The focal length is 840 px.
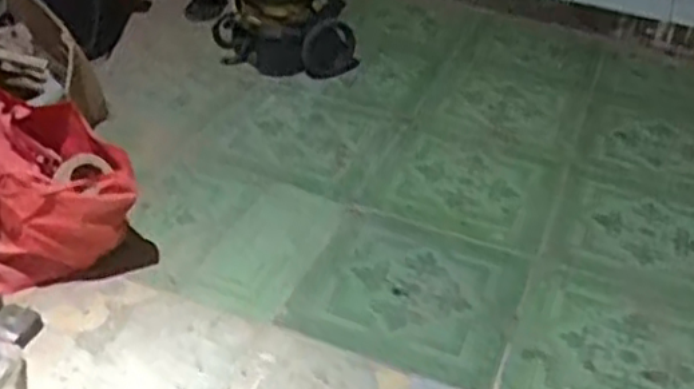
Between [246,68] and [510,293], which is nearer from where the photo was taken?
[510,293]

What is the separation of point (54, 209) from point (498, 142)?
39.64 inches

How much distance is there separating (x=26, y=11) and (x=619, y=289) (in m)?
1.408

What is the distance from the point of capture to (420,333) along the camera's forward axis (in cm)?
145.0

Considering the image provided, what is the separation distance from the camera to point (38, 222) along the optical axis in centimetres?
137.1

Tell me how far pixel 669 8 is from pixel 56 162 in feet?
6.213

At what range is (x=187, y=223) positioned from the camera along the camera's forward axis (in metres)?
1.592

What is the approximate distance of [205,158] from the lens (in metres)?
1.790

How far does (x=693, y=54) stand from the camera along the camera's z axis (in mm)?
2387

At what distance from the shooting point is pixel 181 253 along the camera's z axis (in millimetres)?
1529

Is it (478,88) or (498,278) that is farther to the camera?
(478,88)

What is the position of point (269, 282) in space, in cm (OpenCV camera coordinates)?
(-13.6, 15.5, 148.2)

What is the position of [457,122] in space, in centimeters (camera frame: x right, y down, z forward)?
(26.7, -17.3, 200.6)

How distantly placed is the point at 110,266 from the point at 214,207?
24.1 centimetres

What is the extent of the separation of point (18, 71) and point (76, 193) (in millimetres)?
417

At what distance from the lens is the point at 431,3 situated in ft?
7.873

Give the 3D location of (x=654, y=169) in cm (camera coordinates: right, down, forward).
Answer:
(70.9, -5.8, 191.7)

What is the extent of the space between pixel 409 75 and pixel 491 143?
0.331 meters

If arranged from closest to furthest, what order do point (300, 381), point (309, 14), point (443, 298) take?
point (300, 381) < point (443, 298) < point (309, 14)

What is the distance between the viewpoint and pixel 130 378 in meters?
1.323

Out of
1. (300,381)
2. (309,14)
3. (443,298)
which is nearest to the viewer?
(300,381)

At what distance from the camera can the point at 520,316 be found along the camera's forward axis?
1.484m

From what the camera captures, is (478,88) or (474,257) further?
(478,88)
